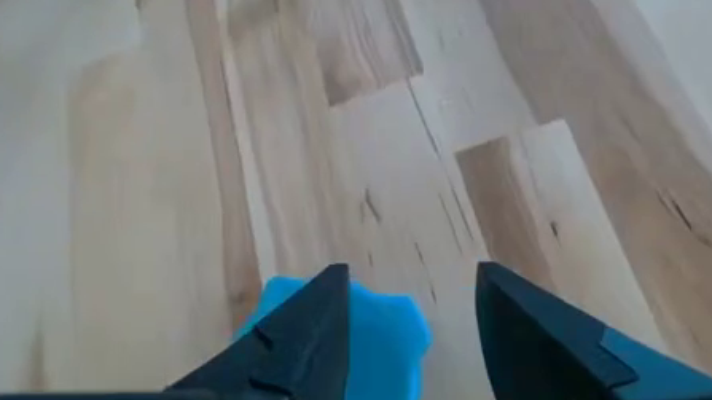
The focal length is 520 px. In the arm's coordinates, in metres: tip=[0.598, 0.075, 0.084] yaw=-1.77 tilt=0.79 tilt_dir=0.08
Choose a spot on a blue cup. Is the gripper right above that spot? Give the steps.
Blue cup: pixel (389, 332)
Where the gripper would land: (461, 333)
Offset right in the image ≈ -0.018 m
Offset up in the image ≈ -0.004 m
Image right, in the arm's axes = (cos(yaw), sin(yaw)) = (cos(-1.77), sin(-1.77)) = (-0.198, -0.980)
Image up, in the arm's axes = (-sin(yaw), cos(yaw)) = (0.980, -0.198)
Move = offset right × image right + offset up × image up = -0.018 × (-0.198, -0.980) + (-0.004) × (0.980, -0.198) = (0.000, 0.018) m
Target = tip + move = (0.598, 0.075) + (0.000, 0.018) = (0.598, 0.093) m
Distance to move = √(0.000² + 0.018²) = 0.018 m
Lined up (within 0.02 m)? 0.018 < 0.02, so yes
